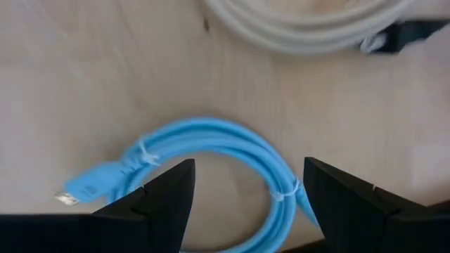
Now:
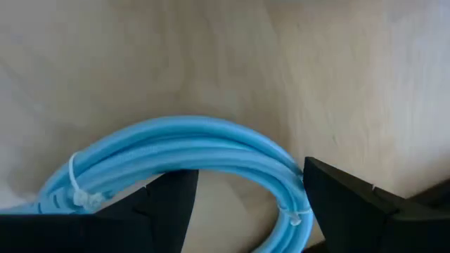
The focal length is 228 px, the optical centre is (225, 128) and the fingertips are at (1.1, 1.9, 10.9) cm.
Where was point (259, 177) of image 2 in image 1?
[256, 163]
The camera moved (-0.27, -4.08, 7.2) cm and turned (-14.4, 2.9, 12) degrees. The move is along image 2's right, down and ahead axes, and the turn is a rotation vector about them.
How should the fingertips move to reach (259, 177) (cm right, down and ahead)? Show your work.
In image 1: (256, 163)
Lens distortion: small
Corrected for the turn = (256, 163) rotated by (14.4, -2.9, -12) degrees = (245, 100)
Parallax in y = 100 - 177 = -77 px
Pixels from centre = 100 - 128 = -28 px
Depth = (focal length · move down - pixels from centre · move ahead) / parallax = (228 · (-4.08) - (-28) · 7.2) / (-77) = (-930.24 - (-201.6)) / (-77) = -728.64 / (-77) = 9.5 cm
Right of the camera = (x - centre x) · depth / focal length = (259 - 225) · 9.5 / 228 = 1.4 cm
Down from the camera = (y - centre y) · depth / focal length = (177 - 128) · 9.5 / 228 = 2.0 cm
From the fingertips = (right, down, depth) - fingertips = (1.4, 2.0, 9.5) - (1.1, 1.9, 10.9) = (0.3, 0.1, -1.4) cm
Would the fingertips close on that exact spot? yes
